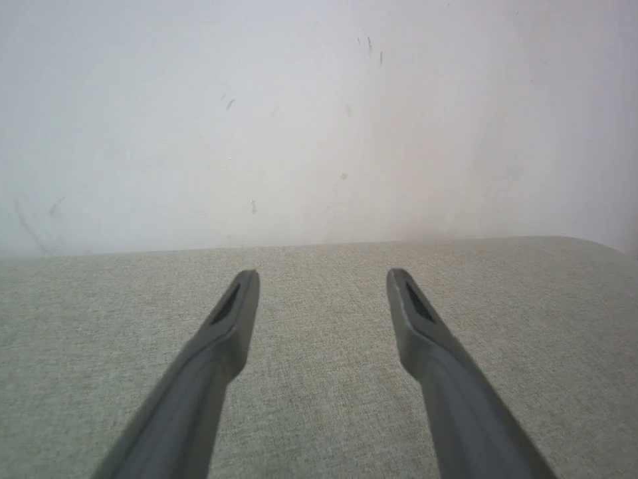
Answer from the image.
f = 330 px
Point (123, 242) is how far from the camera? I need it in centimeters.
43.0 centimetres
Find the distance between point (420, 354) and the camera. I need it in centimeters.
7.8 centimetres
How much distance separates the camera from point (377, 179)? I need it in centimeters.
48.5 centimetres
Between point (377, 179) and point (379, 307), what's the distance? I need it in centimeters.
27.8 centimetres
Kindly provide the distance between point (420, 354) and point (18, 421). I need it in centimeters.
18.0 centimetres
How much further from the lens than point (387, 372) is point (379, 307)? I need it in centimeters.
5.9 centimetres
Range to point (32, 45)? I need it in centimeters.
31.3 centimetres
